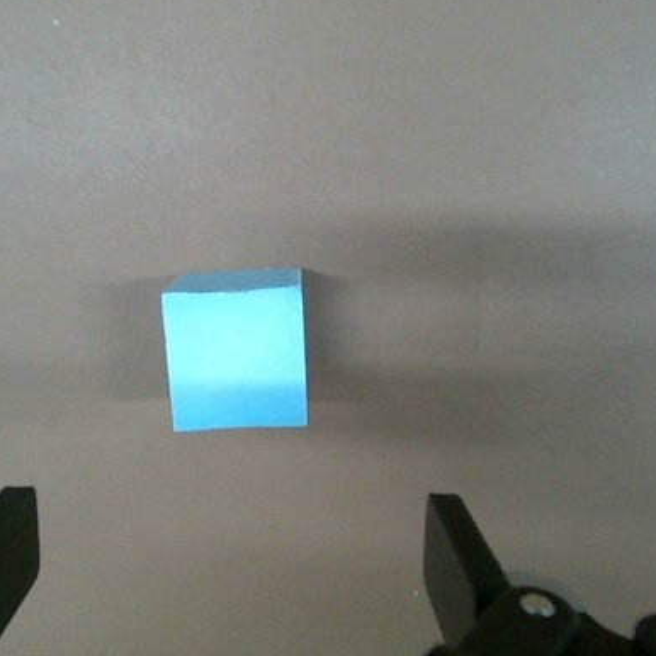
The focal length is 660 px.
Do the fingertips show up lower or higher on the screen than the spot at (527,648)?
higher
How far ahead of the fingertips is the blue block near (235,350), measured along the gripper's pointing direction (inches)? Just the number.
4.3
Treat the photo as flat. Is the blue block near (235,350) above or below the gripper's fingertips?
above
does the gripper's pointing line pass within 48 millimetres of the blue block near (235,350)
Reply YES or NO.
YES
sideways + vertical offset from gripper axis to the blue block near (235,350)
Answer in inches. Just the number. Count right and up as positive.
-0.2, 1.0
